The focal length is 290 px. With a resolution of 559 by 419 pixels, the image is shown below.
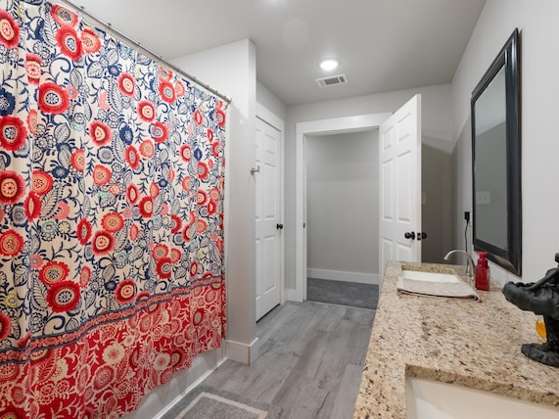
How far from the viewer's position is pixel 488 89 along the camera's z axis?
60.0 inches

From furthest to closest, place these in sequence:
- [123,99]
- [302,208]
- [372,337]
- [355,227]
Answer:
[355,227], [302,208], [123,99], [372,337]

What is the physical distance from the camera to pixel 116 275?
1.27 metres

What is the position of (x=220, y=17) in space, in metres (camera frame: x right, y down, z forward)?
(-0.38, -1.24, 1.85)

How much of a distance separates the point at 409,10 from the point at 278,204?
206 centimetres

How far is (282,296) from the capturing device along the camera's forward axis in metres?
3.37

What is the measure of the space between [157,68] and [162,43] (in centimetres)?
87

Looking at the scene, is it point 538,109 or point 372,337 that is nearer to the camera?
point 372,337

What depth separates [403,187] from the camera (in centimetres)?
249

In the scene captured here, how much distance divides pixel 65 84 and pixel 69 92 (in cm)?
3

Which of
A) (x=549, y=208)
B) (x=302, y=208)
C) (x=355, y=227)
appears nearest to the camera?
(x=549, y=208)

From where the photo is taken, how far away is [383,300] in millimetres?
1130

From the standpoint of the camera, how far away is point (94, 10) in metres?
1.74

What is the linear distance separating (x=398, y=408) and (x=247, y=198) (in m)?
1.72

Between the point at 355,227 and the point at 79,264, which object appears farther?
the point at 355,227

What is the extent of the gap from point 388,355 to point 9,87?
1.35 m

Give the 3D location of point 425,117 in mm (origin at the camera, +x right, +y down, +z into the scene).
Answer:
(1441, -907, 2886)

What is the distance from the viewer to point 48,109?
1.00 metres

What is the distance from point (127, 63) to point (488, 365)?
1709 millimetres

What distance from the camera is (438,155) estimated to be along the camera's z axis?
9.35 ft

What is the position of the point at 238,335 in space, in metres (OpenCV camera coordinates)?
(-0.31, 0.94, 2.14)

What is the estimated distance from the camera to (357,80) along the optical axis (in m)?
2.78
